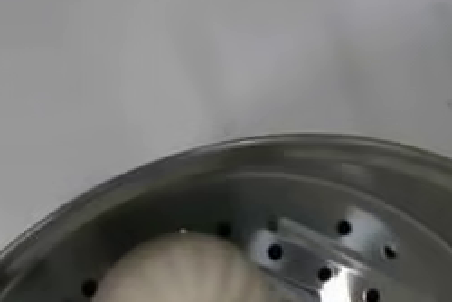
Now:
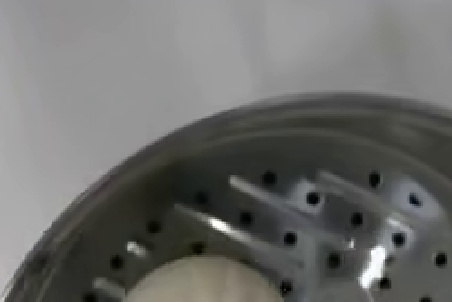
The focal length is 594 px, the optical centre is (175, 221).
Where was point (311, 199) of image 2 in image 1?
[273, 253]
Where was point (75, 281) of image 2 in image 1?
out of view
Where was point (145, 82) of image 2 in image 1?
[86, 117]
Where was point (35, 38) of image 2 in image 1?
out of view
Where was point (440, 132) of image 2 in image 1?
[424, 178]
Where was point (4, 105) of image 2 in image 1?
out of view
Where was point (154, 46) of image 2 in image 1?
[95, 77]
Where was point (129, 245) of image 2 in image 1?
out of view
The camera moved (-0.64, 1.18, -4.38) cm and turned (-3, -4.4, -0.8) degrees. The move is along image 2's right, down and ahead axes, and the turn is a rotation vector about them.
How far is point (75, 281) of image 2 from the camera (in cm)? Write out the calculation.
In image 1: out of view, so can't triangulate
Estimated depth: about 29.5 cm
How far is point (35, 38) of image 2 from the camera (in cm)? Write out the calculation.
In image 1: out of view, so can't triangulate
Estimated depth: about 43.5 cm
